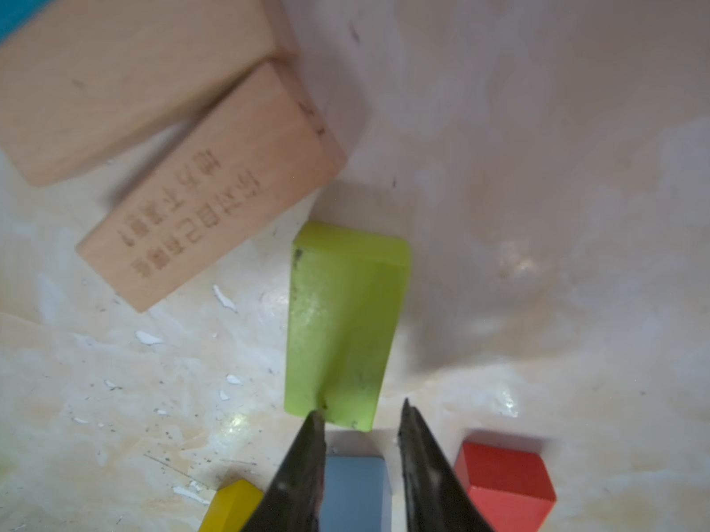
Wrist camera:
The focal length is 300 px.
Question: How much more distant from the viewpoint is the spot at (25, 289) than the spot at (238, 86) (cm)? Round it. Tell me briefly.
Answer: Roughly 6 centimeters farther from the camera.

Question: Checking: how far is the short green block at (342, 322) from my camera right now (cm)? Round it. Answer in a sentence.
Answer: The camera is 8 centimeters from the short green block at (342, 322).

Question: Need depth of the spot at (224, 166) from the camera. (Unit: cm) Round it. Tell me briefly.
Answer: Close to 7 centimeters.

